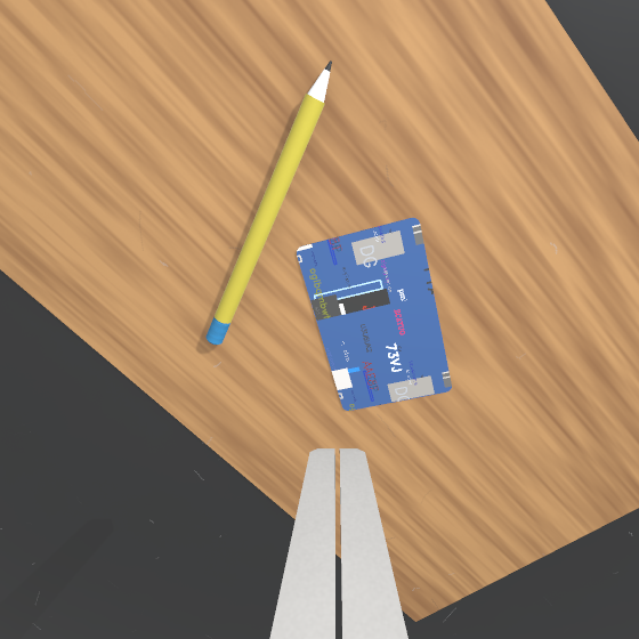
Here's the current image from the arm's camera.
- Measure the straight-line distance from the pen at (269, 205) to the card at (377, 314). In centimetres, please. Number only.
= 6.7
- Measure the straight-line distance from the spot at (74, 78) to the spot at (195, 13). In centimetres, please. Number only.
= 5.5
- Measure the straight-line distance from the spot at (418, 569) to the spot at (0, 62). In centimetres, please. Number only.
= 32.0
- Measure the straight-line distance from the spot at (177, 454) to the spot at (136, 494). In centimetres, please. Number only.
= 4.1
